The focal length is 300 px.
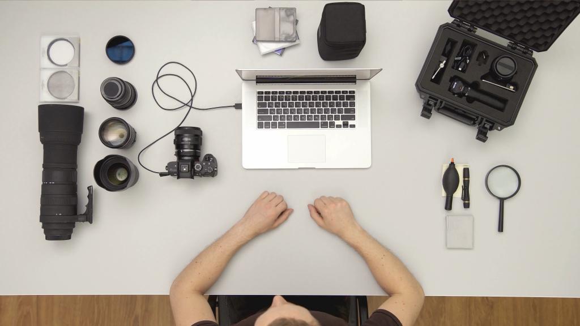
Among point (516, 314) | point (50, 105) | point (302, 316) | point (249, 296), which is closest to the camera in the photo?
point (302, 316)

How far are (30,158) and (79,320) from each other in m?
1.01

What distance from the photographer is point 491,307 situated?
1571mm

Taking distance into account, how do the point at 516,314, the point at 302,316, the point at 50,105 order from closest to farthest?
the point at 302,316
the point at 50,105
the point at 516,314

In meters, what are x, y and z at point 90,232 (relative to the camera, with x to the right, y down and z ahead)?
(-0.74, 0.26, 1.11)

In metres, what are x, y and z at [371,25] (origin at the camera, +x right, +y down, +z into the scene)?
(0.31, -0.52, 1.13)

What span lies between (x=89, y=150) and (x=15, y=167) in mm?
284

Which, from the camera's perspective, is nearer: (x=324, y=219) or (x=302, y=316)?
(x=302, y=316)

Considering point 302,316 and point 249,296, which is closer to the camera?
point 302,316

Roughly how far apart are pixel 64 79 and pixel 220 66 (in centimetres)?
59

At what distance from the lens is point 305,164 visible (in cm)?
110

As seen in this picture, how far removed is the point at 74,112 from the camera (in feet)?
3.45

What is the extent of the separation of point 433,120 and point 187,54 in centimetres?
96

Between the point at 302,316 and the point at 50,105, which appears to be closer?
the point at 302,316

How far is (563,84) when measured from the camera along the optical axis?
1.11 metres

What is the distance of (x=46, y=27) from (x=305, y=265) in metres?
1.32

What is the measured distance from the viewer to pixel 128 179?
40.6 inches

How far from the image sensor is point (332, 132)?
1.10m

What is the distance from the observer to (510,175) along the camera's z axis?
3.61ft

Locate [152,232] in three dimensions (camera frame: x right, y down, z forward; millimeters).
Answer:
(-508, 257, 1107)

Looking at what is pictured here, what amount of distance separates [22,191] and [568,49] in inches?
82.9

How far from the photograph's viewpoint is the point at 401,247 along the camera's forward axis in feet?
3.60

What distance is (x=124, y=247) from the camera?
110 centimetres
